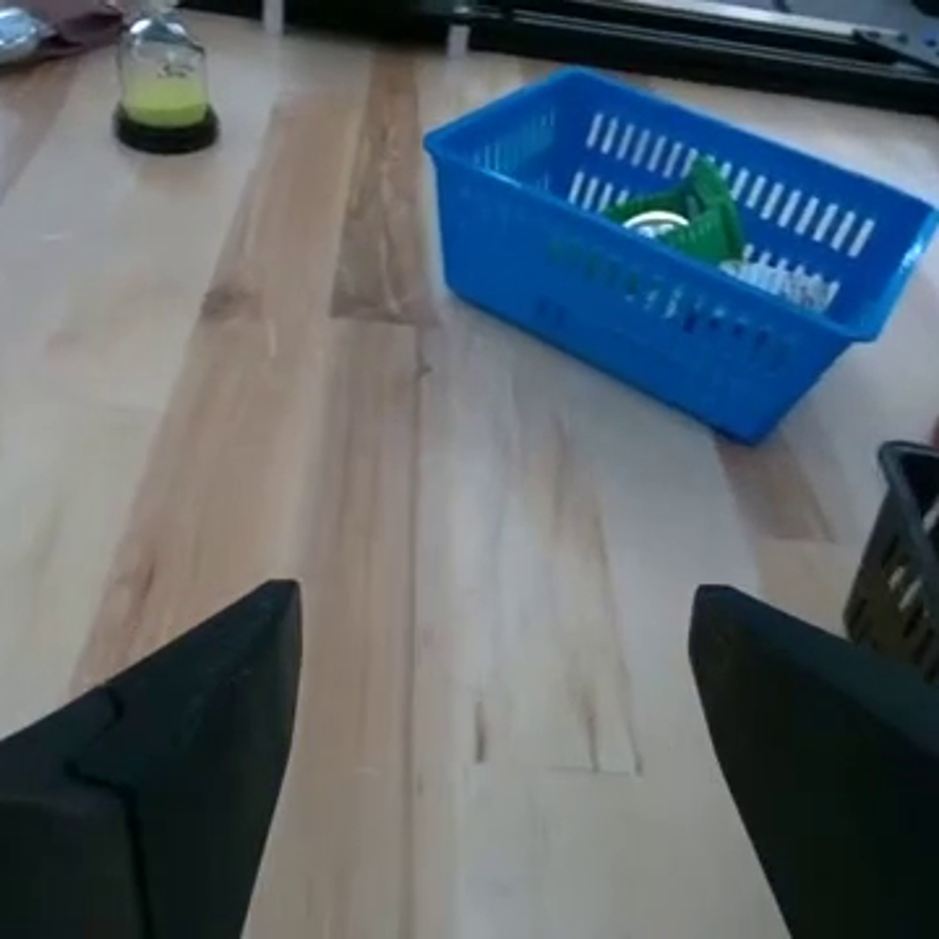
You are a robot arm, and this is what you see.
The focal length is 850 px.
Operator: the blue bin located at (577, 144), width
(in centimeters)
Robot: 15.0 centimeters
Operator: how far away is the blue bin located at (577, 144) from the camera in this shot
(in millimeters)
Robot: 352 millimeters
